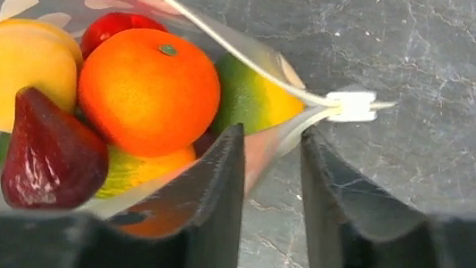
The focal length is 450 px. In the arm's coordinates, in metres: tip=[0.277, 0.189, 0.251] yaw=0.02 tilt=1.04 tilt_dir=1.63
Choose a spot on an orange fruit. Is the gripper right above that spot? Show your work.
Orange fruit: pixel (147, 84)
Where the gripper would land: (290, 142)
Offset right in the picture ≈ -0.065 m
Offset up in the picture ≈ 0.024 m
Picture right, in the arm's axes = (cos(yaw), sin(yaw)) = (cos(0.02), sin(0.02)) = (1.000, 0.020)
Picture up, in the arm's axes = (-sin(yaw), cos(yaw)) = (-0.020, 1.000)
Move = offset right × picture right + offset up × picture up = -0.065 × (1.000, 0.020) + 0.024 × (-0.020, 1.000) = (-0.065, 0.023) m
Target = tip + move = (0.277, 0.189) + (-0.065, 0.023) = (0.212, 0.212) m
Distance to move = √((-0.065)² + 0.023²) = 0.069 m
Lined up (within 0.02 m)? 0.069 ≥ 0.02, so no
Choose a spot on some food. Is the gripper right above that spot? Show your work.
Food: pixel (56, 161)
Where the gripper would land: (290, 142)
Offset right in the picture ≈ -0.098 m
Offset up in the picture ≈ -0.012 m
Picture right, in the arm's axes = (cos(yaw), sin(yaw)) = (cos(0.02), sin(0.02)) = (1.000, 0.020)
Picture up, in the arm's axes = (-sin(yaw), cos(yaw)) = (-0.020, 1.000)
Move = offset right × picture right + offset up × picture up = -0.098 × (1.000, 0.020) + (-0.012) × (-0.020, 1.000) = (-0.098, -0.014) m
Target = tip + move = (0.277, 0.189) + (-0.098, -0.014) = (0.179, 0.175) m
Distance to move = √((-0.098)² + (-0.014)²) = 0.099 m
Lined up (within 0.02 m)? 0.099 ≥ 0.02, so no
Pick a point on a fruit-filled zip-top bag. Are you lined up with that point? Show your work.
Fruit-filled zip-top bag: pixel (71, 87)
Where the gripper would land: (290, 142)
Offset right in the picture ≈ -0.108 m
Offset up in the picture ≈ 0.025 m
Picture right, in the arm's axes = (cos(yaw), sin(yaw)) = (cos(0.02), sin(0.02)) = (1.000, 0.020)
Picture up, in the arm's axes = (-sin(yaw), cos(yaw)) = (-0.020, 1.000)
Move = offset right × picture right + offset up × picture up = -0.108 × (1.000, 0.020) + 0.025 × (-0.020, 1.000) = (-0.108, 0.023) m
Target = tip + move = (0.277, 0.189) + (-0.108, 0.023) = (0.169, 0.212) m
Distance to move = √((-0.108)² + 0.023²) = 0.110 m
Lined up (within 0.02 m)? 0.110 ≥ 0.02, so no
